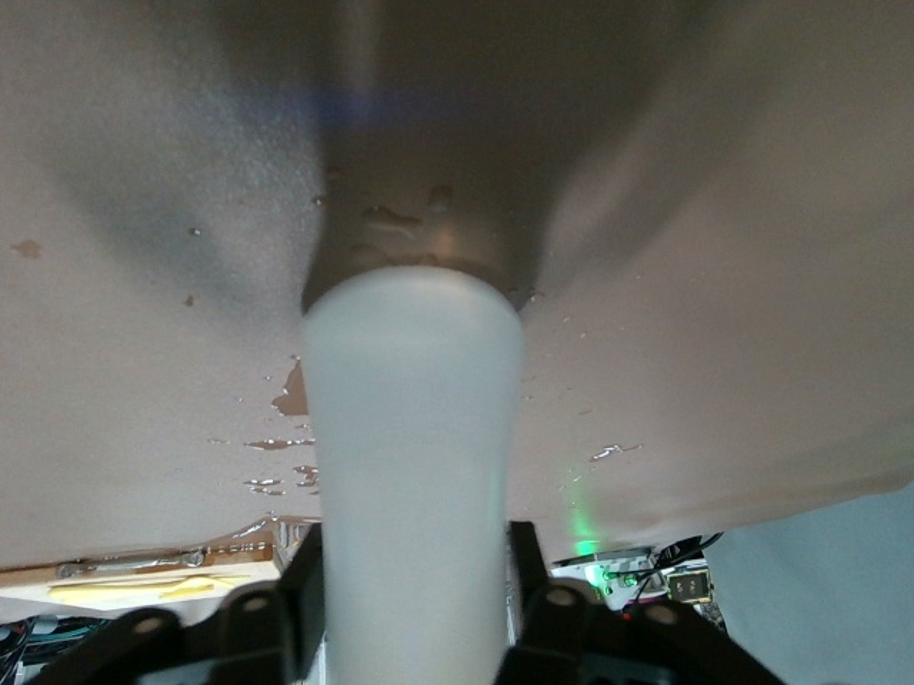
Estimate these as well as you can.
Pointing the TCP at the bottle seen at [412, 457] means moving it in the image up.
